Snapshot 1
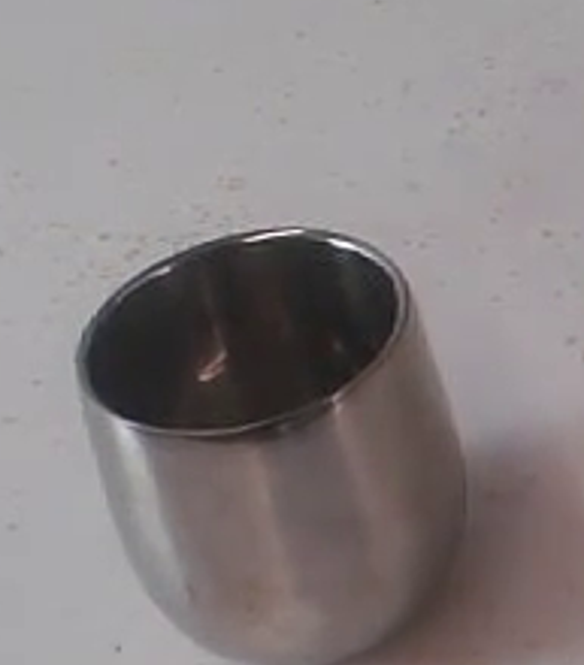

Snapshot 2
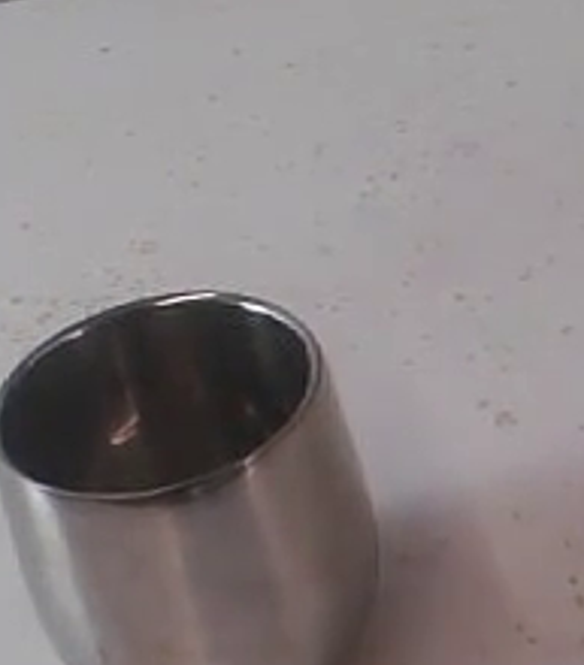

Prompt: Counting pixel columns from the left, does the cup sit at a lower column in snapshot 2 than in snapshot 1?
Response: yes

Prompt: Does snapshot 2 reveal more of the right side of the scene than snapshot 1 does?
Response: yes

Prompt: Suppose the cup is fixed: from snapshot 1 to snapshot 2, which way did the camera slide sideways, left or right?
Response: right

